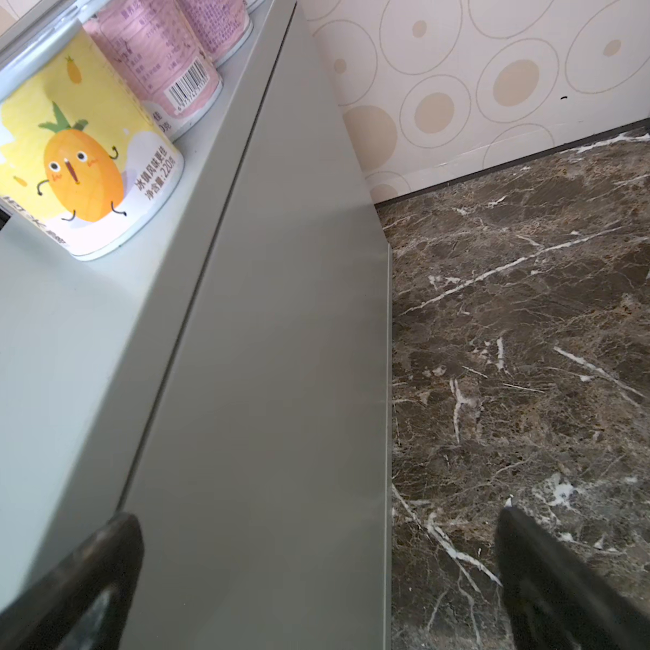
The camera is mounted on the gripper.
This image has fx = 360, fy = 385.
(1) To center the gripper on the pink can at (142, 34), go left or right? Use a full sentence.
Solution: To line up with the pink can at (142, 34), the gripper must shift left.
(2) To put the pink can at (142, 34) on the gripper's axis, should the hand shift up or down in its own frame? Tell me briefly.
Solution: The gripper should go up.
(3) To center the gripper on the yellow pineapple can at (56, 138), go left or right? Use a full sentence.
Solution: To line up with the yellow pineapple can at (56, 138), the gripper must shift left.
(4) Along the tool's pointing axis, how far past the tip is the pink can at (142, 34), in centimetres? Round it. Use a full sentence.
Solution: Projected onto the approach axis, the distance from the fingertips to the pink can at (142, 34) comes to 16 centimetres.
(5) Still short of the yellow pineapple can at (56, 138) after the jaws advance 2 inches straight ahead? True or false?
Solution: true
